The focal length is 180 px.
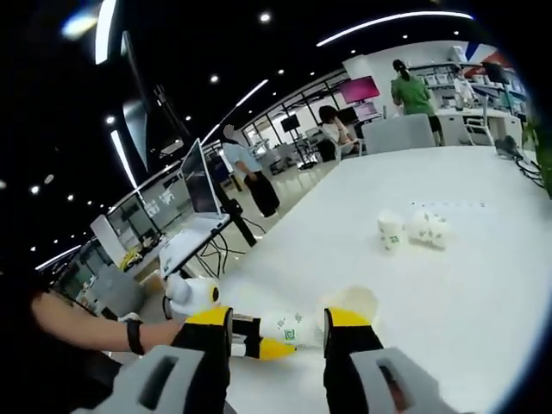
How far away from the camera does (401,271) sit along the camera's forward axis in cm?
27.1

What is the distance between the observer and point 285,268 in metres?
0.448

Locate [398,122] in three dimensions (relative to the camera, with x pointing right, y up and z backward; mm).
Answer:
(679, 554, -728)

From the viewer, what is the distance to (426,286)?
21.3 centimetres

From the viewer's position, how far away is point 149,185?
441.6 centimetres

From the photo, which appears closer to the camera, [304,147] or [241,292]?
[241,292]

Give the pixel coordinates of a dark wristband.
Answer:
(131,336)

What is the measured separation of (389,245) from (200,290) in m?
0.335

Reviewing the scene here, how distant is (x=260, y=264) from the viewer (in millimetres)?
514

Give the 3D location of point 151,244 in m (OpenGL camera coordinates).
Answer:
(-1.456, -0.272, -1.716)

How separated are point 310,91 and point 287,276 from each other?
5.564 meters

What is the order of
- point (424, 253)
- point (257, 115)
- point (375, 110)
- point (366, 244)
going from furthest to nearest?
point (257, 115)
point (375, 110)
point (366, 244)
point (424, 253)

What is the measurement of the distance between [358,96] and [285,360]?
298.3 centimetres

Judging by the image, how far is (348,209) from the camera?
0.550m

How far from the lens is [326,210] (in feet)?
2.012

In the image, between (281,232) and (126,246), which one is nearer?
(281,232)

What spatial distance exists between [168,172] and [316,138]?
4527 mm

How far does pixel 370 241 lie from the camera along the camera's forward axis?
1.251 feet
